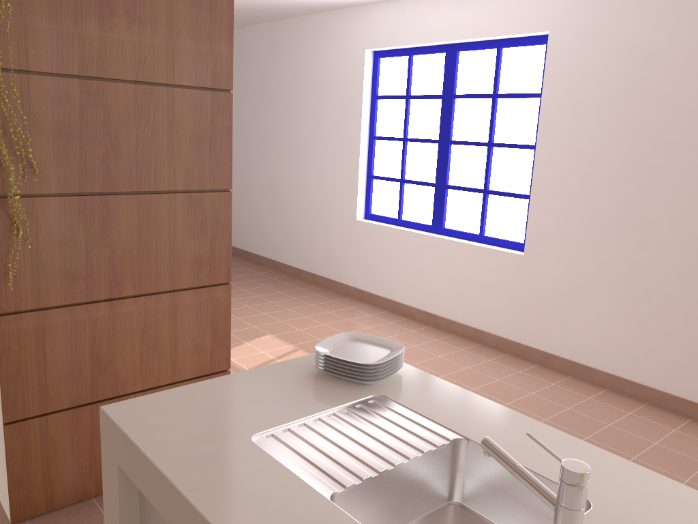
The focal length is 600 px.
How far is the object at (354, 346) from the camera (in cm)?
171.5
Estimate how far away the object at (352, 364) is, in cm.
171.7
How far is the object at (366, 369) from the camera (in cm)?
172.1
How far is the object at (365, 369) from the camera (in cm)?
171.9
